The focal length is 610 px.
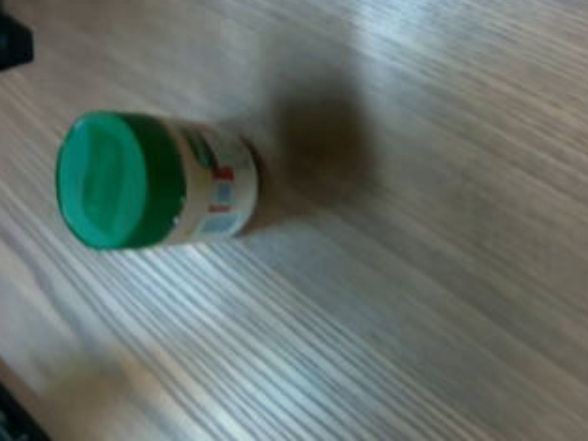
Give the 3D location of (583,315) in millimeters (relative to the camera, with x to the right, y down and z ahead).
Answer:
(123, 40, 249)

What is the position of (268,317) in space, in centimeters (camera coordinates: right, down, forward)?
(-1.4, 5.5, 34.4)

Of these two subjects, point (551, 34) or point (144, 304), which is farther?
point (144, 304)

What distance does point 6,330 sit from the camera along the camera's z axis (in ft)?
1.619

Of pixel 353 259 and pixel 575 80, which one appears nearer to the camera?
pixel 575 80

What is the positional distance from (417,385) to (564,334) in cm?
7.6

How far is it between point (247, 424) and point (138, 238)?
0.453 feet

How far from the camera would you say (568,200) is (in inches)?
9.89

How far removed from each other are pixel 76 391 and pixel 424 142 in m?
0.314

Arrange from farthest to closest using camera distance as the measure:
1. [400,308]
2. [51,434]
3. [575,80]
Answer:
[51,434], [400,308], [575,80]

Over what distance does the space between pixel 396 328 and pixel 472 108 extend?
0.365 feet

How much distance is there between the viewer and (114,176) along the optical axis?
11.15 inches

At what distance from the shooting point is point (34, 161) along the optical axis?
45.9 centimetres

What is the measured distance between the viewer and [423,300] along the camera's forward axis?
29.0cm

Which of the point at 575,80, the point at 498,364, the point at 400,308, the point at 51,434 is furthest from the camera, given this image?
the point at 51,434

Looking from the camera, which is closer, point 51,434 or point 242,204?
point 242,204

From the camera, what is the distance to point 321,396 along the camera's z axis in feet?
1.069

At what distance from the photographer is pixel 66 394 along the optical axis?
1.489 feet

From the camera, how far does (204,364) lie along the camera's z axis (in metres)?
0.373

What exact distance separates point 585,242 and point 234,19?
0.724 feet

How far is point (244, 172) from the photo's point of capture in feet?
1.089

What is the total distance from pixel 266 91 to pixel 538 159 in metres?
0.150

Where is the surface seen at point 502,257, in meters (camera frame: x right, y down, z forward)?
(0.094, 0.016, 0.268)
